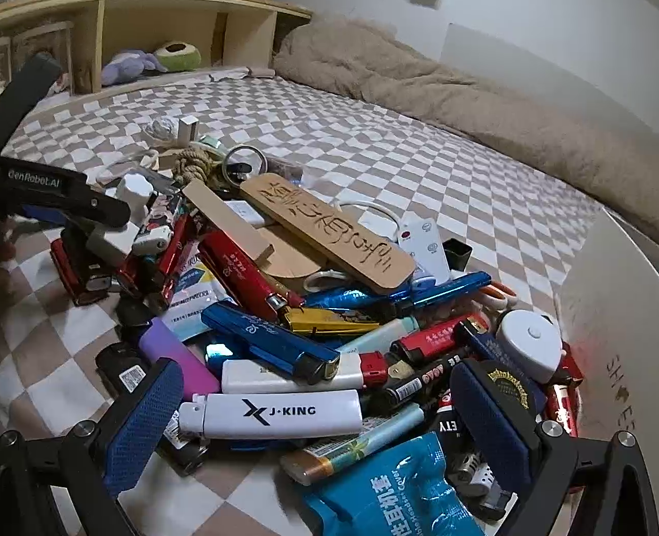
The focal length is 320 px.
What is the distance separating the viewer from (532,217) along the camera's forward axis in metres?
0.453

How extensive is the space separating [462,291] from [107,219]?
24.9cm

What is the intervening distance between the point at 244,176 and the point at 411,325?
209 mm

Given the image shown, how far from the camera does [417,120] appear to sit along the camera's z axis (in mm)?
887

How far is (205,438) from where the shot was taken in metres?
0.113

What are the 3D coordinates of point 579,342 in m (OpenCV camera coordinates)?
(0.211, 0.062, 0.199)

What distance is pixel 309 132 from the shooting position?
1.817ft

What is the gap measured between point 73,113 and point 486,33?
1347 mm

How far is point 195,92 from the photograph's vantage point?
2.171 ft

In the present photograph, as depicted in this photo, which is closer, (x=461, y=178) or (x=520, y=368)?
(x=520, y=368)

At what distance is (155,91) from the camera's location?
0.610 metres

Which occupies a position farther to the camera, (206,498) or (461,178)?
(461,178)

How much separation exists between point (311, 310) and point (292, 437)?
83mm

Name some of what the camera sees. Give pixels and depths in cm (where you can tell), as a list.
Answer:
- wooden shelf (111, 34): 58.2 cm
- blue packet (392, 502): 10.0 cm
- white container (644, 352)
- beige duvet (470, 85): 86.6 cm
- white J-KING lighter (275, 411): 12.0 cm

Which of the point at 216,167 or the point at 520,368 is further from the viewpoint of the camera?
the point at 216,167

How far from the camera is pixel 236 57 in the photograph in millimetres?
1026

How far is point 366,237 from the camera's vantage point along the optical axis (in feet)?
0.787

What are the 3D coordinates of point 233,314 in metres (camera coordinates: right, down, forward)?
(-0.051, 0.025, 0.163)
